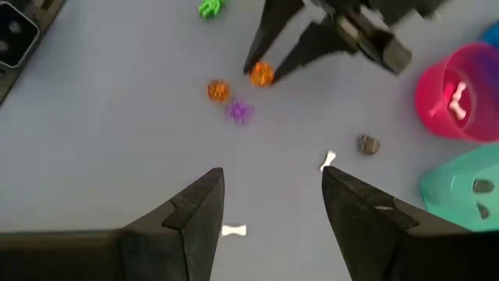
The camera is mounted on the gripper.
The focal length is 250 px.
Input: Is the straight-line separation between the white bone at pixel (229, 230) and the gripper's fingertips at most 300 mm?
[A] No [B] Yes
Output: [B] Yes
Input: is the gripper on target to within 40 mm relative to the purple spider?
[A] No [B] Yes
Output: [B] Yes
